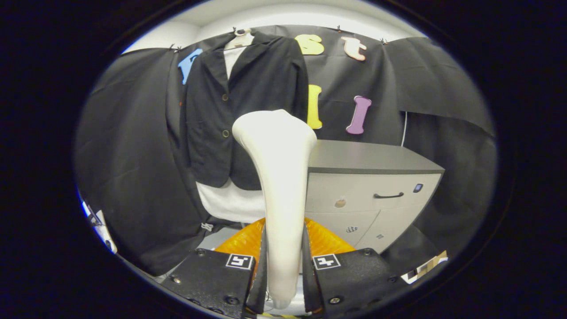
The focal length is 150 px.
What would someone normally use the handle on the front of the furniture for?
Pulling it open
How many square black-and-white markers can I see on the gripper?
Two
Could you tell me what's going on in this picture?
A gripper holds a long, smooth, pale object with a wider top in front of a dark jacket on a hanger, a pale cabinet with a grey top, and colourful letters on a black curtain.
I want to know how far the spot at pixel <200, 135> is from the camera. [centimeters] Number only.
38.9
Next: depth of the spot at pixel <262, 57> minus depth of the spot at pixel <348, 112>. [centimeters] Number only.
-48.7
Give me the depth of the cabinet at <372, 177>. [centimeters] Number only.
33.1
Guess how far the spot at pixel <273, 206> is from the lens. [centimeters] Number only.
12.3
